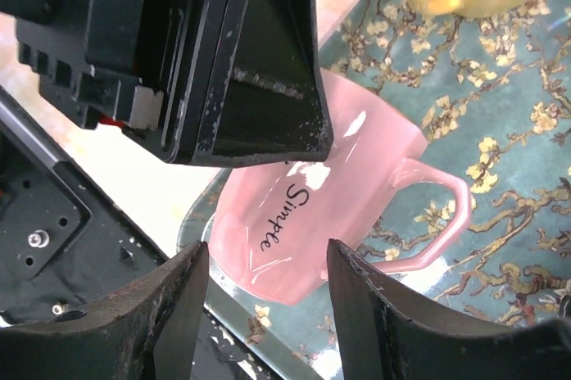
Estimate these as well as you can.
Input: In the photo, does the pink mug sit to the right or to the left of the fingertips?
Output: right
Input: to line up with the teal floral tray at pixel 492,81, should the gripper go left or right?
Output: right
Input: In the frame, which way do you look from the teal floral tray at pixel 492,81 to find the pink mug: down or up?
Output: down
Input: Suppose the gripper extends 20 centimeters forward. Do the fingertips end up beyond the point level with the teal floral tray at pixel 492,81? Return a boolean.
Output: true
